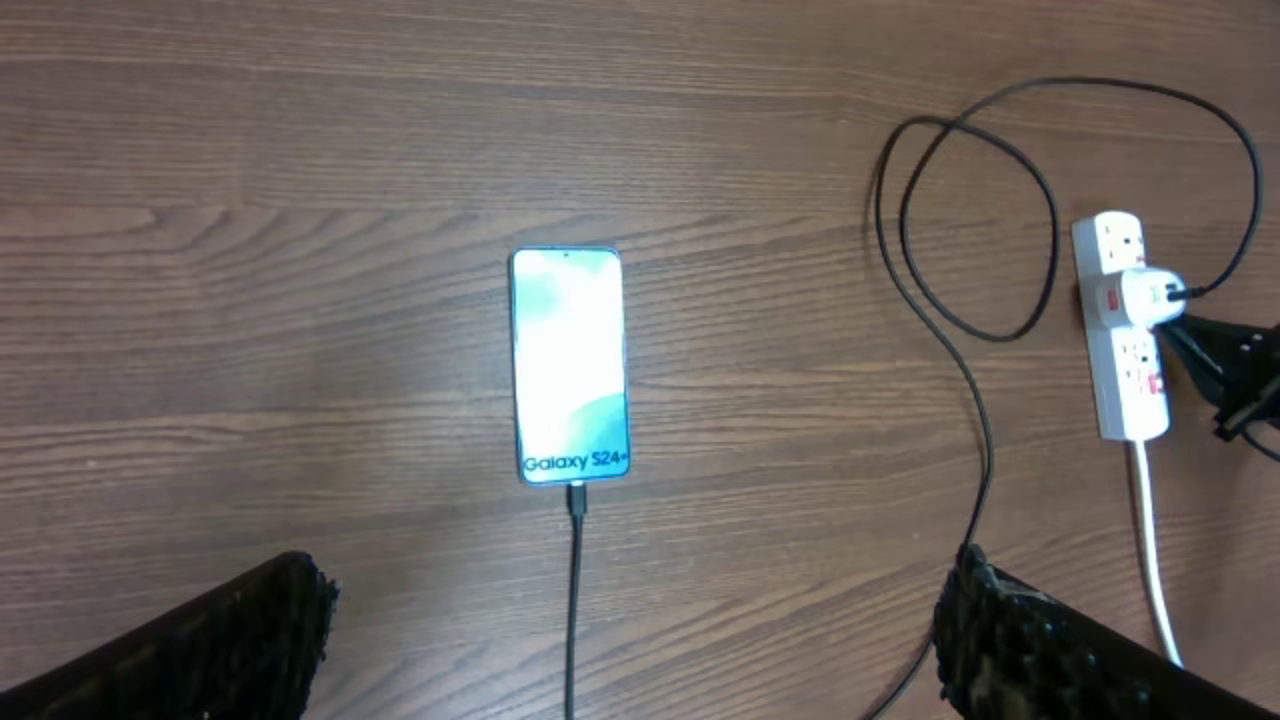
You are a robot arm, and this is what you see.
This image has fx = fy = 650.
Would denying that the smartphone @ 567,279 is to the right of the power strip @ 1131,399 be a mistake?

no

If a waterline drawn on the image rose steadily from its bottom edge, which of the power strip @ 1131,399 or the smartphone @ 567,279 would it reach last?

the smartphone

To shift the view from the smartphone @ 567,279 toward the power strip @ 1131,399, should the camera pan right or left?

right

